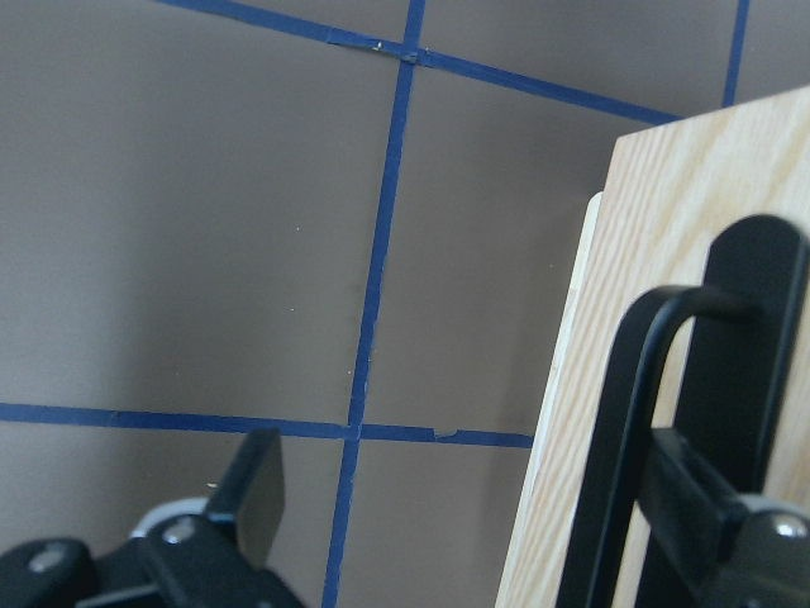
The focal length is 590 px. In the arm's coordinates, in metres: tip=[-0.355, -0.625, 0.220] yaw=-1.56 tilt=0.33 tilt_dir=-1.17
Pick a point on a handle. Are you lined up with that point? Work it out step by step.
Handle: at (633, 443)
Spot straight below the gripper: (337, 337)
Error right in the image ≈ 0.032 m
Error up in the image ≈ 0.007 m (measured in the arm's xy plane; from this camera angle, the point appears below the landing spot)
Image right, in the arm's axes = (cos(yaw), sin(yaw)) = (cos(-1.56), sin(-1.56)) = (0.011, -1.000)
Image up, in the arm's axes = (-sin(yaw), cos(yaw)) = (1.000, 0.011)
Move = error right × image right + error up × image up = 0.032 × (0.011, -1.000) + 0.007 × (1.000, 0.011) = (0.007, -0.032) m
Target = tip + move = (-0.355, -0.625) + (0.007, -0.032) = (-0.348, -0.657) m
Length of the move = √(0.007² + (-0.032)²) = 0.033 m
Lined up (within 0.02 m)? 0.033 ≥ 0.02, so no
